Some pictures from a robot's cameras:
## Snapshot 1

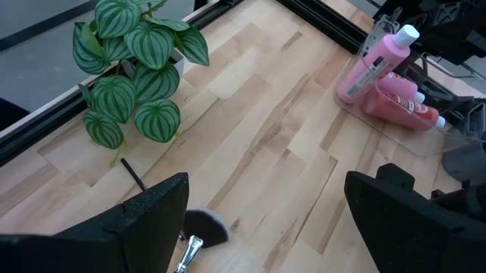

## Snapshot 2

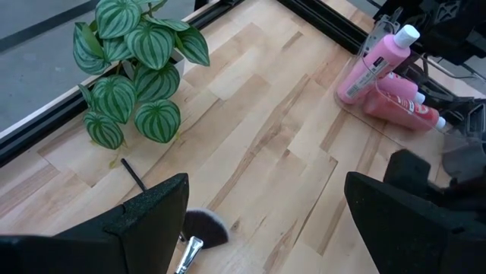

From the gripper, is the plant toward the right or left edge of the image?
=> Left.
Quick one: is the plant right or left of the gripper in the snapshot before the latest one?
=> Left.
